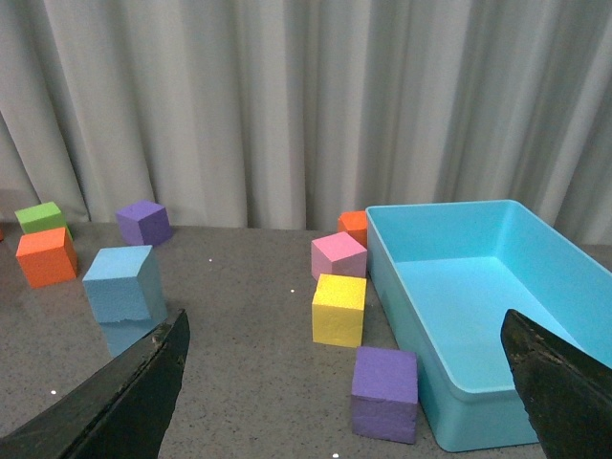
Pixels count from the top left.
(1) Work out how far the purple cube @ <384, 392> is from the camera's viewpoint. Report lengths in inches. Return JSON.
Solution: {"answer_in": 13.1}
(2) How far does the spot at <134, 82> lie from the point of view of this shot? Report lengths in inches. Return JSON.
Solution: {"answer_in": 24.0}
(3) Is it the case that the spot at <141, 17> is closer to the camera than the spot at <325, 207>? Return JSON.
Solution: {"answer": true}
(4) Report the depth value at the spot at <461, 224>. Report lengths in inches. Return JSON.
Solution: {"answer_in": 23.2}
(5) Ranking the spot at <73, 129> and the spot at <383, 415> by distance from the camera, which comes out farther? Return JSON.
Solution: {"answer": "spot at <73, 129>"}
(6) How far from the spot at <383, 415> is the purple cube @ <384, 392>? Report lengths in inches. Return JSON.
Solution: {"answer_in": 0.9}
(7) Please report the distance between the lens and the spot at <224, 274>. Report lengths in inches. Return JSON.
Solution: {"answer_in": 23.1}
